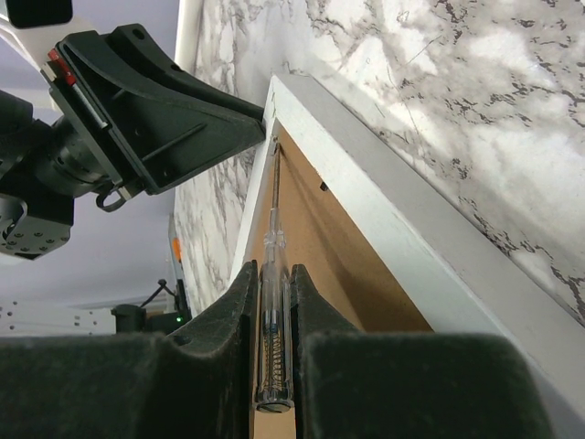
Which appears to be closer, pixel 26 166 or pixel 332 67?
pixel 332 67

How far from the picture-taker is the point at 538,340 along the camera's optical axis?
7.9cm

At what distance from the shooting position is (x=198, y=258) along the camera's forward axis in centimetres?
55.3

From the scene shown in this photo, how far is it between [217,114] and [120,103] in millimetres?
63

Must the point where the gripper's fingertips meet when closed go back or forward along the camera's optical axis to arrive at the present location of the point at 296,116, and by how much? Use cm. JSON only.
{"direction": "forward", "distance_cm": 2.1}

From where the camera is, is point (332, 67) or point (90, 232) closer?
point (332, 67)

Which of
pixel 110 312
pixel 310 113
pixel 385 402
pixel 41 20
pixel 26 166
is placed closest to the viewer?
pixel 385 402

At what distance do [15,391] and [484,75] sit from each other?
128 millimetres

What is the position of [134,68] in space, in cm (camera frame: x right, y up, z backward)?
(-10.3, 9.9, -22.8)

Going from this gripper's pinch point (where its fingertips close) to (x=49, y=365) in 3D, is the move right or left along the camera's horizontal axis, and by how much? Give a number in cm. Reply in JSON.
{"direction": "left", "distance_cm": 1.7}

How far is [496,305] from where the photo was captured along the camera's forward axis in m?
0.09

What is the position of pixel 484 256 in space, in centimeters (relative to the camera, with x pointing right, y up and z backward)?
(5.4, -1.0, -10.1)

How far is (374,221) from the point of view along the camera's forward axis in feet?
0.39

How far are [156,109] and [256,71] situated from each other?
0.11 metres

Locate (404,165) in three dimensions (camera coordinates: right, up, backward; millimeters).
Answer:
(42, 22, -138)

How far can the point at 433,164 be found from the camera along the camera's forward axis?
0.13m

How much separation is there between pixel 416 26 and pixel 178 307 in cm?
67.9

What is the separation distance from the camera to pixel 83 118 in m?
0.22

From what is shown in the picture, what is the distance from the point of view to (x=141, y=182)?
234mm

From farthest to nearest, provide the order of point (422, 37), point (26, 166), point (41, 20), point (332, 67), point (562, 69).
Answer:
1. point (26, 166)
2. point (41, 20)
3. point (332, 67)
4. point (422, 37)
5. point (562, 69)

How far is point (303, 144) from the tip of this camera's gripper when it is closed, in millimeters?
58

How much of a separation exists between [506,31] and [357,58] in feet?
0.25

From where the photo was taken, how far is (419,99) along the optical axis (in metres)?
0.13

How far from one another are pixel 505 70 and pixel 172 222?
0.82m

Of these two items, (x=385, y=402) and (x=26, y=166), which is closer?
(x=385, y=402)

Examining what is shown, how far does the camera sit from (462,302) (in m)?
0.09

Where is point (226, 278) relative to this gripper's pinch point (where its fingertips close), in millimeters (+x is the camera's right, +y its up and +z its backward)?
(-72, -44, -255)
